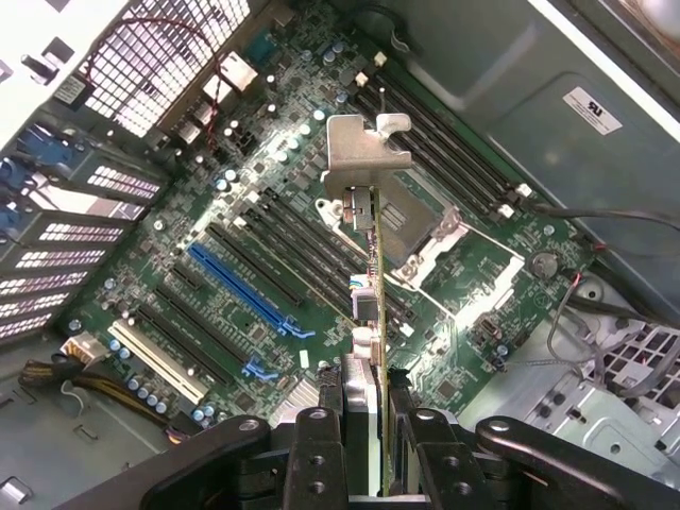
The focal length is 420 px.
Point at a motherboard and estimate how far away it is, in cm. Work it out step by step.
Position in the image: (220, 307)
Edges: (177, 159), (484, 382)
Size in pixels = sqrt((484 - 177)^2 + (382 - 159)^2) = 379 px
Real size: about 29.3 cm
Distance from the camera = focal length * real size / size in pixels = 420 * 29.3 / 379 = 32.5 cm
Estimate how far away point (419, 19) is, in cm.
26.1
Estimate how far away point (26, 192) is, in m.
0.207
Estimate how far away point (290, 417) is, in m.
0.319
